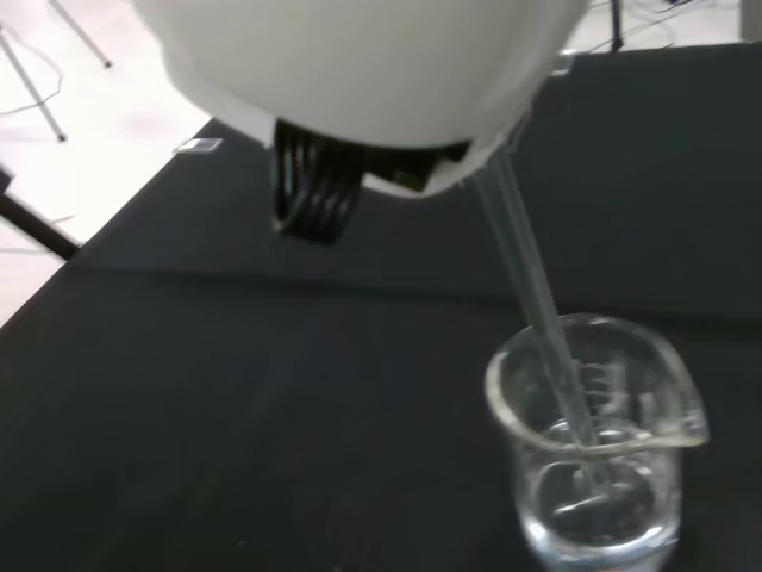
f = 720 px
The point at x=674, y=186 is zero centimetres above the work surface.
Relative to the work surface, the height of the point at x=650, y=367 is eight centimetres.
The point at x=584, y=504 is two centimetres above the work surface.
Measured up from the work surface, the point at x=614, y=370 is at seven centimetres.
